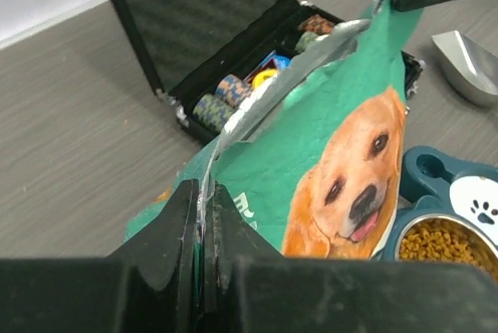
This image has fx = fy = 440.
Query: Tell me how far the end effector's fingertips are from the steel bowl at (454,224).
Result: Approximately 38.8 centimetres.
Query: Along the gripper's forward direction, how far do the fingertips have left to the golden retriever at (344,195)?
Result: Approximately 3.4 centimetres.
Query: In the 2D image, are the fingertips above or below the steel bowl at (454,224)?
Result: Above.
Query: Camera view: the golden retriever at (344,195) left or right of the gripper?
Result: Right.
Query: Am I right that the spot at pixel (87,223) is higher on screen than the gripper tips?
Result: No.
